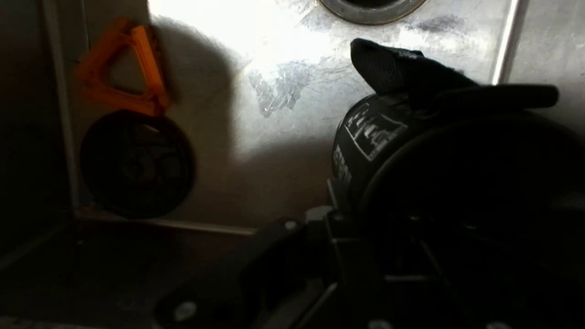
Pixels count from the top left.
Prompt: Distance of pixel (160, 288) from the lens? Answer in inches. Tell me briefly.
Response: From the lens, pixel (160, 288) is about 9.9 inches away.

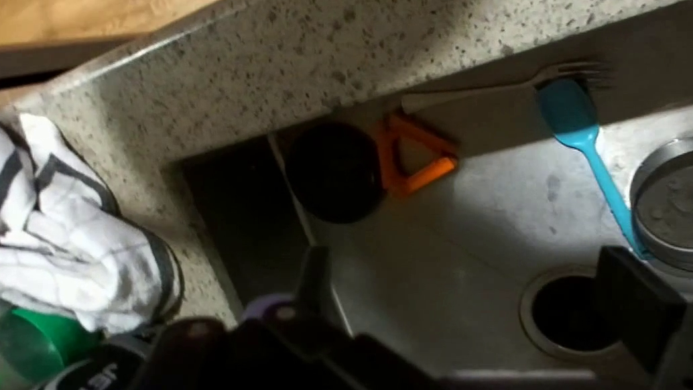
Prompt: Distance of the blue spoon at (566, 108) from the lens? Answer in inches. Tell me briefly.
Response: From the lens, the blue spoon at (566, 108) is about 16.1 inches away.

